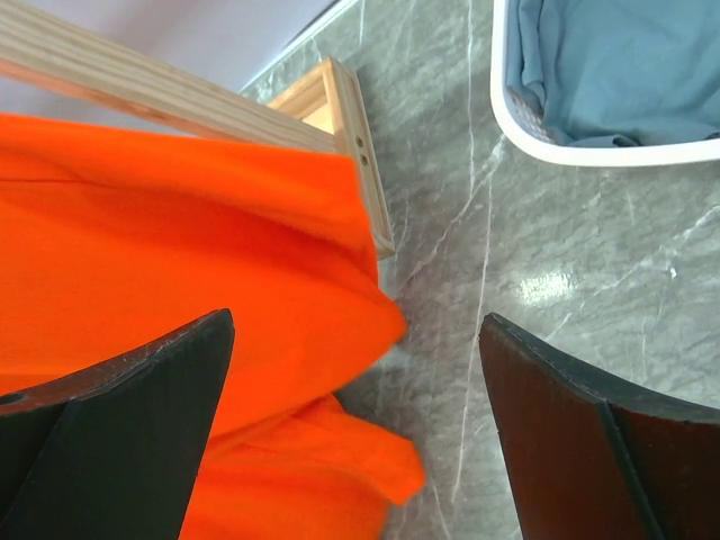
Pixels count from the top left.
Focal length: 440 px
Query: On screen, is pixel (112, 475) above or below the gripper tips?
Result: Below.
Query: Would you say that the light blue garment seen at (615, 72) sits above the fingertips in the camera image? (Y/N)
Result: Y.
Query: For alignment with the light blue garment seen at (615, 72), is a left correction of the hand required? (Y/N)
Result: N.
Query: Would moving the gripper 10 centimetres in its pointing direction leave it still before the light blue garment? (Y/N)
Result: Y.
